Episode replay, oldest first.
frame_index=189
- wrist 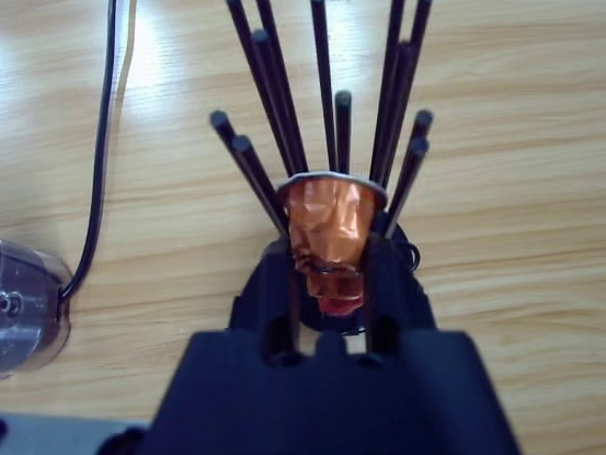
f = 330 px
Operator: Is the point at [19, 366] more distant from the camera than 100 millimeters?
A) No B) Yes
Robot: B
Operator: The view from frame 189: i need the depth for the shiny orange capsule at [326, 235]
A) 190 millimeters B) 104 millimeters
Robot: B
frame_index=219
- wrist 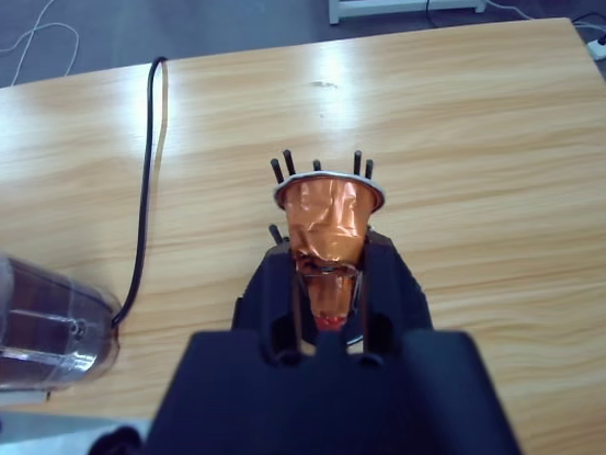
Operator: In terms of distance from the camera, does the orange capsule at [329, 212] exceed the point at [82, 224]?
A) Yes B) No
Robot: B
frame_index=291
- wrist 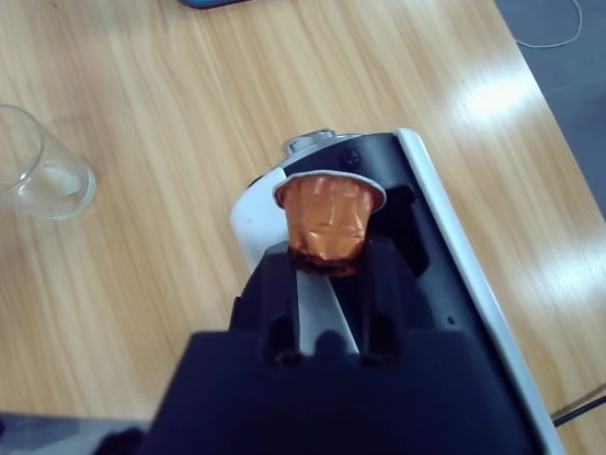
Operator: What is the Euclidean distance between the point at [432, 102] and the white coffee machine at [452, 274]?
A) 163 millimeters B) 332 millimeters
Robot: B
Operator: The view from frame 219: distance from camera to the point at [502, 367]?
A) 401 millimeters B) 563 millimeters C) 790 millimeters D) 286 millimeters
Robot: D
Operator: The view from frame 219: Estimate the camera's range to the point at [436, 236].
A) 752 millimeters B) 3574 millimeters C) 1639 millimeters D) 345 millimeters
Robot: D
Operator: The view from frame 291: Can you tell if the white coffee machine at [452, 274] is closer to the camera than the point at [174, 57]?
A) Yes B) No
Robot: A
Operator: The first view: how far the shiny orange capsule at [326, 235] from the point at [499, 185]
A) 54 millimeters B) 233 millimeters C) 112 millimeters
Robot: B
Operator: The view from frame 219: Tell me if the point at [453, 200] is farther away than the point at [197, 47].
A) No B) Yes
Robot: A
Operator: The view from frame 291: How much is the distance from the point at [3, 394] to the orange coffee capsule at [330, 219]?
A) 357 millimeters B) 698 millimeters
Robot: A
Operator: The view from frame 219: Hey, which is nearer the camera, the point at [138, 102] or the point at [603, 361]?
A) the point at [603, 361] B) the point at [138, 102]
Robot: A
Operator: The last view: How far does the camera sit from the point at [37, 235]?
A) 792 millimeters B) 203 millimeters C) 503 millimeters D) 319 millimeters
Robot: D
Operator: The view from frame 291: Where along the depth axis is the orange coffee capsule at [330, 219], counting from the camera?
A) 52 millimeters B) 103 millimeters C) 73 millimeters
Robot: B
